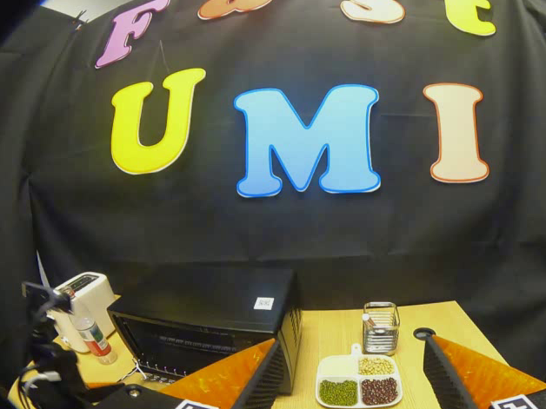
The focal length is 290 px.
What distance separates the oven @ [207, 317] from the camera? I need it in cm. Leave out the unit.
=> 40.2
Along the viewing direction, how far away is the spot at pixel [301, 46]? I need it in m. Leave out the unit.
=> 0.607
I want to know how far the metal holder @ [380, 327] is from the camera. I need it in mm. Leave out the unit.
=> 469
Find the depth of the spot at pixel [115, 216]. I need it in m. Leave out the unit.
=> 0.730
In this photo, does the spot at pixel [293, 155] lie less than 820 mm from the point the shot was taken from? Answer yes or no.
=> yes
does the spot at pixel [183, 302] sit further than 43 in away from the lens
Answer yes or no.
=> no
